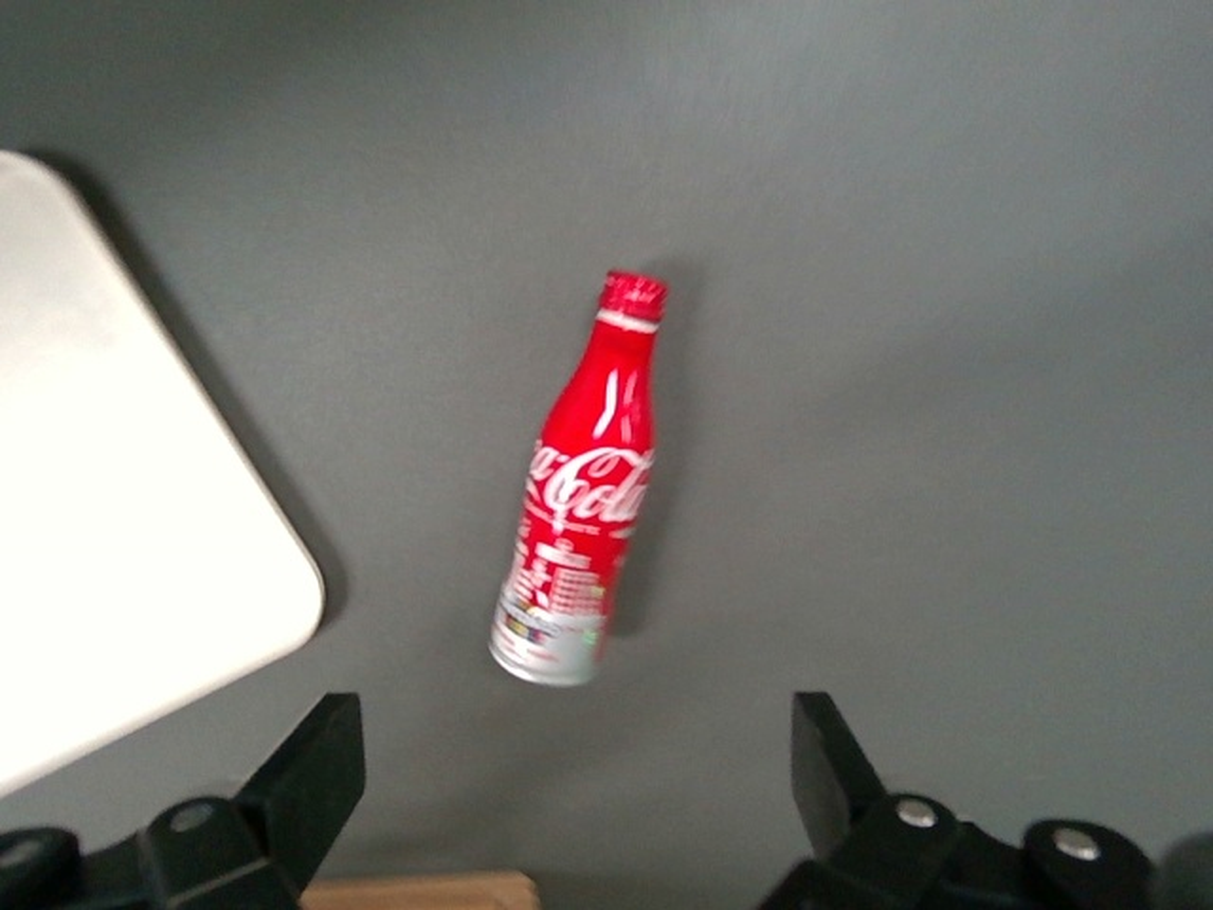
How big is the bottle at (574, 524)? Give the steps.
True size ≈ 18.5 cm
Edge pixels: (532, 681), (642, 275)
Size in the image = √((642 - 532)² + (681 - 275)²) = 421 px
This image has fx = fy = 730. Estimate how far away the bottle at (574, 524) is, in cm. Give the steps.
Depth = focal length · true size / size in the image = 730 · 18.5 / 421 = 32.1 cm
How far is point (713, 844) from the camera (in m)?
0.397
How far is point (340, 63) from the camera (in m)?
0.315
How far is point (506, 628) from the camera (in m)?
0.329
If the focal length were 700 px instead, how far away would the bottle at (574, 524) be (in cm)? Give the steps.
Depth = focal length · true size / size in the image = 700 · 18.5 / 421 = 30.8 cm
